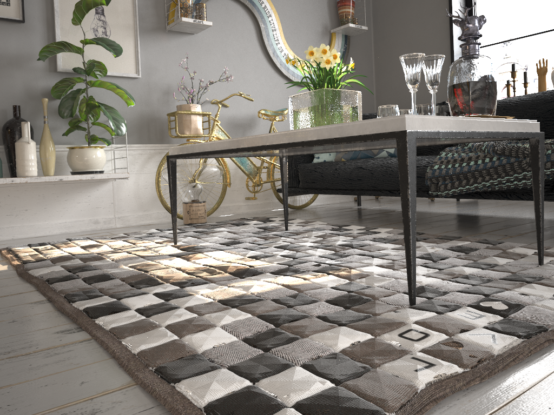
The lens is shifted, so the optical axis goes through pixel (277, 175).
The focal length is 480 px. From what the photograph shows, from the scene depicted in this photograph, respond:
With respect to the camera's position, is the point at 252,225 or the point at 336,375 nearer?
the point at 336,375

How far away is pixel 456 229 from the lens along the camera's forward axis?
262 centimetres

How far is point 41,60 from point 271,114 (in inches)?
69.6

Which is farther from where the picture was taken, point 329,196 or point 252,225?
point 329,196

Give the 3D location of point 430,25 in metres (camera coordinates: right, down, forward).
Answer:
(1.45, -1.42, 4.53)

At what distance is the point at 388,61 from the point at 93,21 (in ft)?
9.56

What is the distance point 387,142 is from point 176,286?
0.86 meters

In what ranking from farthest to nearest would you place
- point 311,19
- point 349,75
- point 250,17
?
point 349,75 → point 311,19 → point 250,17

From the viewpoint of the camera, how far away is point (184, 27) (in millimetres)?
3658

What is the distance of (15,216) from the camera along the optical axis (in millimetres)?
3080

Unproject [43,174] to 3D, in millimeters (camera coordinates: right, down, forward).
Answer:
(-1460, 0, 2993)

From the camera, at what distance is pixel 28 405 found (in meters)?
0.82

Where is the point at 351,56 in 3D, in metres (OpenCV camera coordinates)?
(0.77, -1.22, 4.93)

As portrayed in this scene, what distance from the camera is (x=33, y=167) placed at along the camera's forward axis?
9.46 feet

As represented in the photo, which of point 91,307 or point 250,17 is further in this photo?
point 250,17

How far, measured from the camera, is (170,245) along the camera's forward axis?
2358 mm

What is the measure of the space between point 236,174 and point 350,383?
132 inches

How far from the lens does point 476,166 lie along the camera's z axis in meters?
2.36

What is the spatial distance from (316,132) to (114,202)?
2.39 meters

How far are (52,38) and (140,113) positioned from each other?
0.76 metres

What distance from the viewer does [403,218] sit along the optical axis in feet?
4.00

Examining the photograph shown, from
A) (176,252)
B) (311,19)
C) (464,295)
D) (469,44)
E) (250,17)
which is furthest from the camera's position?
(311,19)

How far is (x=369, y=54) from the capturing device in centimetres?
508
